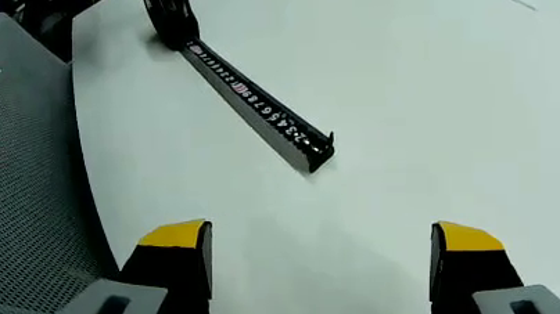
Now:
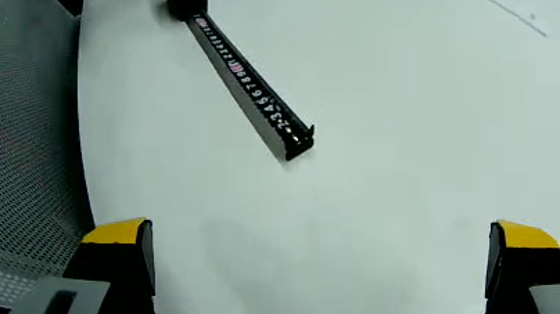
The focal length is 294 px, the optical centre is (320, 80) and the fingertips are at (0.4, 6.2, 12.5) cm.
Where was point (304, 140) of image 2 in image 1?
[325, 149]
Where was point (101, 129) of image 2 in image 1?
[110, 168]
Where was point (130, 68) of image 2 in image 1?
[131, 104]
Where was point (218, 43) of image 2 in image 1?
[217, 67]
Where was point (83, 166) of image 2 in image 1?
[96, 208]
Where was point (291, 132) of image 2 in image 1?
[310, 143]
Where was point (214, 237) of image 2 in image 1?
[243, 255]
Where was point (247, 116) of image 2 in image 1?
[260, 135]
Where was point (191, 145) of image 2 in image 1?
[207, 172]
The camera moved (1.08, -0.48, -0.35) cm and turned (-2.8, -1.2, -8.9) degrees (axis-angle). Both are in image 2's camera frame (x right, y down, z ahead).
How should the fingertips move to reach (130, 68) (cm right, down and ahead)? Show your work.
Same point in image 1: (131, 104)
Lens distortion: too large to triangulate
Depth ≈ 26.7 cm
Right of the camera ≈ -20.2 cm
Down from the camera ≈ -1.2 cm
From the fingertips = (right, down, depth) - fingertips = (-20.2, -1.2, 26.7) - (0.4, 6.2, 12.5) = (-20.6, -7.4, 14.2) cm
Would the fingertips close on that exact spot? no
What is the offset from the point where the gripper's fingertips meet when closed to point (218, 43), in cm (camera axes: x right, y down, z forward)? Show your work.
Same point in image 1: (217, 67)
Lens distortion: small
Without the rotation = (217, 67) rotated by (2.8, 1.2, 8.9) degrees = (228, 37)
Parallax in x = 228 - 218 = 10 px
Pixels from centre = 228 - 320 = -92 px
Depth = (focal length * move right - pixels from centre * move ahead) / parallax = (294 * 1.08 - (-92) * (-0.35)) / 10 = (317.52 - 32.2) / 10 = 285.32 / 10 = 28.5 cm
Right of the camera ≈ -10.4 cm
Down from the camera ≈ -3.7 cm
From the fingertips = (right, down, depth) - fingertips = (-10.4, -3.7, 28.5) - (0.4, 6.2, 12.5) = (-10.8, -9.9, 16.0) cm
Would the fingertips close on that exact spot? no
